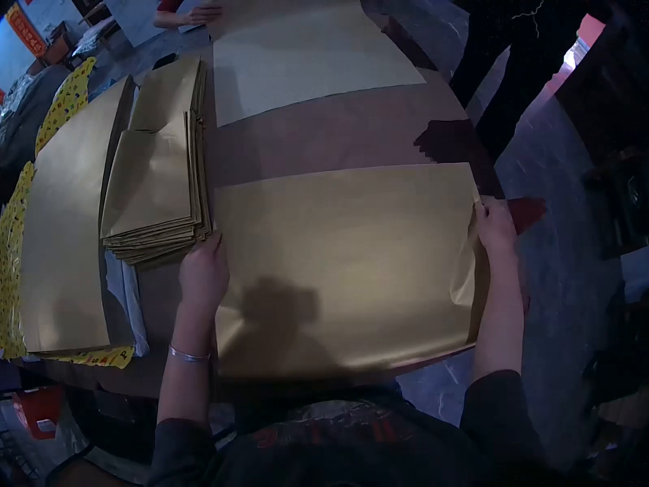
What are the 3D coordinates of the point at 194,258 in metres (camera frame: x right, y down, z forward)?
(-0.189, 0.022, 0.327)

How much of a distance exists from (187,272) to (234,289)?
0.081 metres

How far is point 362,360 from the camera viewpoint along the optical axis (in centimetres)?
34.8

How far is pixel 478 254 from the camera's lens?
372 millimetres

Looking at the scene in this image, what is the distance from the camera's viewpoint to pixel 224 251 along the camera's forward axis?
1.281 feet

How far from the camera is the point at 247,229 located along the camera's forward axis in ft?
1.296

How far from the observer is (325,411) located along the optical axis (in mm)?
306

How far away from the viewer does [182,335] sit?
0.291 m

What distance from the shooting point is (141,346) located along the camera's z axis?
1.072 ft

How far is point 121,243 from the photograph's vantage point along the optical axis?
0.316m

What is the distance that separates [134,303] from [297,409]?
1.118ft

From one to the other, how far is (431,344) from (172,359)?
0.392m

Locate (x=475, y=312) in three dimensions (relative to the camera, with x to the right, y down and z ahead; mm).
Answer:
(253, 114, 350)

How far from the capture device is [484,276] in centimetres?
35.5

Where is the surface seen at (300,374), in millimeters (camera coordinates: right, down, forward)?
(-35, 199, 339)
